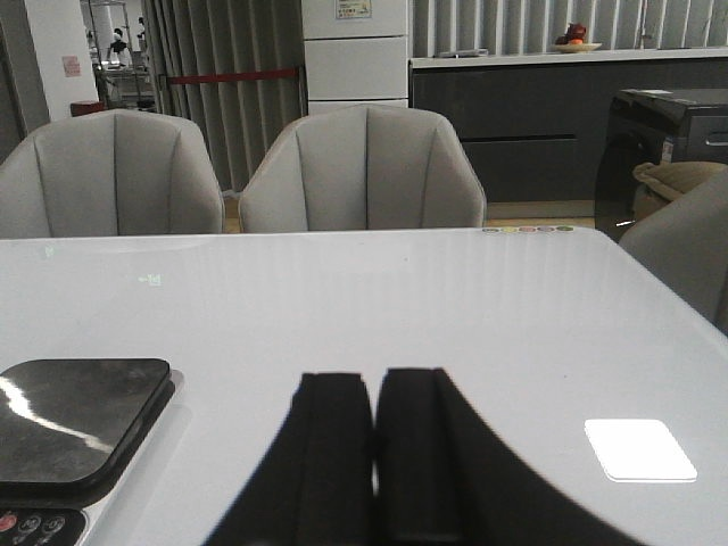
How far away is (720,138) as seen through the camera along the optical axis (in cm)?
155.7

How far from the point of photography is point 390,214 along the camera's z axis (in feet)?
3.756

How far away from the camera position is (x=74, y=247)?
33.93 inches

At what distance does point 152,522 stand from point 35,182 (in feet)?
3.254

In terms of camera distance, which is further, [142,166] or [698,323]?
[142,166]

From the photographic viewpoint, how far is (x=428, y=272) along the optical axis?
713 millimetres

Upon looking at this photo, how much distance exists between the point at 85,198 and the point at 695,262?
109.9 cm

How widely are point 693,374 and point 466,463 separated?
1.573 feet

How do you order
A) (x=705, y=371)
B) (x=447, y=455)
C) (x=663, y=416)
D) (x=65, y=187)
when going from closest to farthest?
(x=447, y=455)
(x=663, y=416)
(x=705, y=371)
(x=65, y=187)

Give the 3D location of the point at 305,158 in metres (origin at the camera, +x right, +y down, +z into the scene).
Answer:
(-0.113, -0.206, 1.142)

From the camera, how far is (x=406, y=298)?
0.644 metres

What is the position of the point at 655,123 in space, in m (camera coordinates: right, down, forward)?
(0.904, -0.418, 1.731)

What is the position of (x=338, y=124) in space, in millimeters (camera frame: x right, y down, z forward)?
(-46, -279, 1156)

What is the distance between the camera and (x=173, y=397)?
0.464 meters

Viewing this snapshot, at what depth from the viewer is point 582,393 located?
0.463 m

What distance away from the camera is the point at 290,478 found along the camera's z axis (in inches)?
3.46

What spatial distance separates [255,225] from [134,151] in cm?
31.5

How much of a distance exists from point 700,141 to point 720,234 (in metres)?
1.025

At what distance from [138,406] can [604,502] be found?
0.317 m

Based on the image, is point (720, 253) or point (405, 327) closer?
point (405, 327)

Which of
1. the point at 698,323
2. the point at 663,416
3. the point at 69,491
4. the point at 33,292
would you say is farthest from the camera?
the point at 33,292

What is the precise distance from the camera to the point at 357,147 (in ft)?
3.804

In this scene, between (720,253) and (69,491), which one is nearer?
(69,491)
